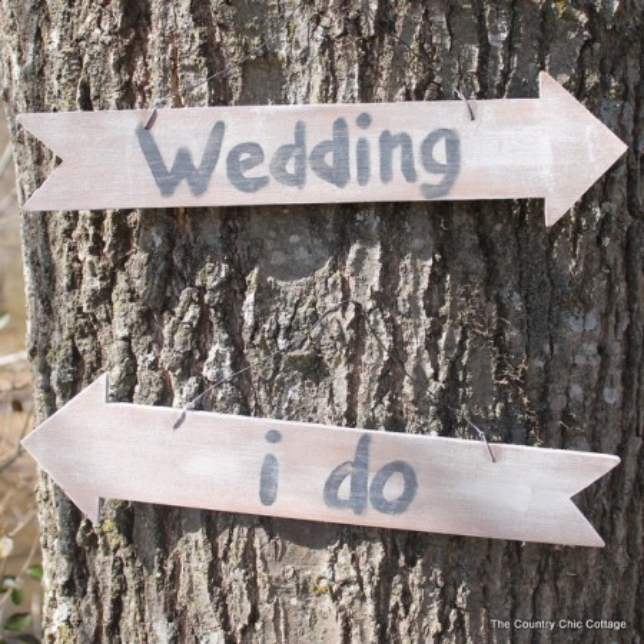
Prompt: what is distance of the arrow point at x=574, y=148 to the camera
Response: around 0.867 m

